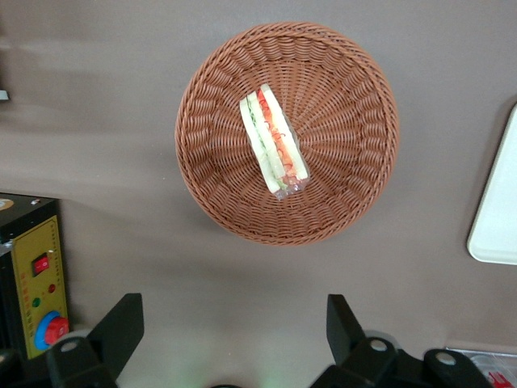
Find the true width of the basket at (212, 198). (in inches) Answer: 11.5 inches
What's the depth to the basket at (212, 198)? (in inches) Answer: 17.8 inches
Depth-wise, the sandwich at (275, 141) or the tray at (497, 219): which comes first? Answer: the sandwich
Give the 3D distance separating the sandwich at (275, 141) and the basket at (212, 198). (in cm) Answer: 13.8 centimetres
